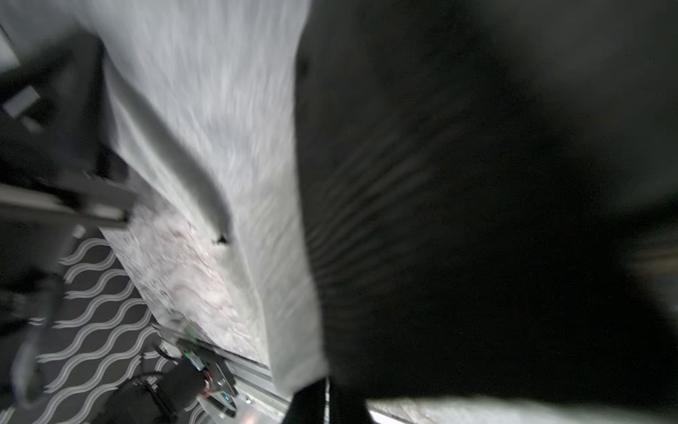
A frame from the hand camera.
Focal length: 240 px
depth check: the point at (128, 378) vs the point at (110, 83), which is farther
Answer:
The point at (128, 378)
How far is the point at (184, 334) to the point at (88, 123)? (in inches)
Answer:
16.2in
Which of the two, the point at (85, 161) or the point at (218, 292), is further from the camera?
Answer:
The point at (218, 292)
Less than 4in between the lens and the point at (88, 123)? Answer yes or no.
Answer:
No
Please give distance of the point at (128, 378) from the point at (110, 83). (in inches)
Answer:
27.1in
